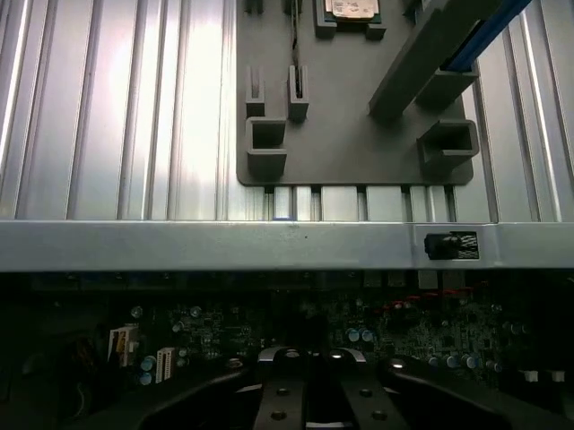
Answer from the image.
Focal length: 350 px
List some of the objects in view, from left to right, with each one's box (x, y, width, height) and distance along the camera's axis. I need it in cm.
silver metal bar: [0, 221, 574, 50]; 11.3 cm
silver metal bar: [18, 0, 74, 219]; 28.4 cm
silver metal bar: [68, 0, 69, 219]; 28.7 cm
silver metal bar: [117, 0, 47, 219]; 30.1 cm
silver metal bar: [148, 0, 33, 220]; 28.9 cm
silver metal bar: [174, 0, 50, 219]; 29.4 cm
silver metal bar: [273, 187, 19, 33]; 30.1 cm
silver metal bar: [294, 187, 18, 34]; 30.2 cm
silver metal bar: [321, 186, 37, 35]; 30.3 cm
silver metal bar: [367, 186, 37, 36]; 30.6 cm
silver metal bar: [410, 186, 19, 37]; 31.1 cm
black plastic latch: [424, 232, 55, 28]; 12.4 cm
silver metal bar: [426, 186, 23, 36]; 30.8 cm
blue plastic strip: [444, 0, 88, 73]; 24.7 cm
silver metal bar: [454, 88, 37, 134]; 31.3 cm
silver metal bar: [479, 37, 53, 185]; 32.5 cm
silver metal bar: [509, 20, 48, 202]; 33.4 cm

